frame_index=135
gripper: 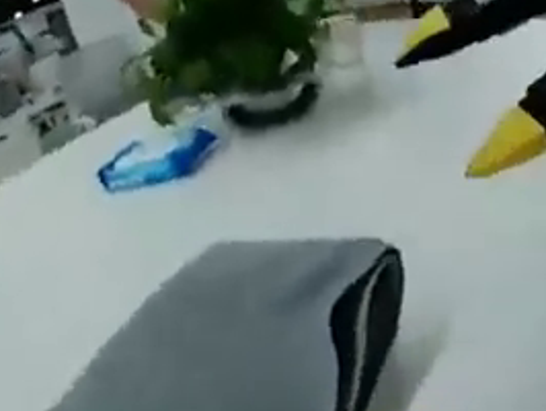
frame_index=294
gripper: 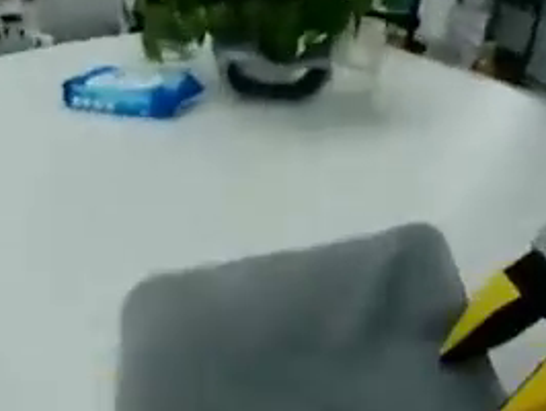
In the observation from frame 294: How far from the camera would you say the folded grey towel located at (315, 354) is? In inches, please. 6.8 in.
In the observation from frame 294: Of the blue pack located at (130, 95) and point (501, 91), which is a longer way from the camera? Point (501, 91).
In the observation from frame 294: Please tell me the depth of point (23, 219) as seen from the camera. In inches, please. 11.7 in.
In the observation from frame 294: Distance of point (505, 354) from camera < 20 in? Yes.
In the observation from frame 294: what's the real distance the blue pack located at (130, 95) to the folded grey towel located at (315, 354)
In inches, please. 17.3 in.
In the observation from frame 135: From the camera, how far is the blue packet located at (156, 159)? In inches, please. 24.3 in.
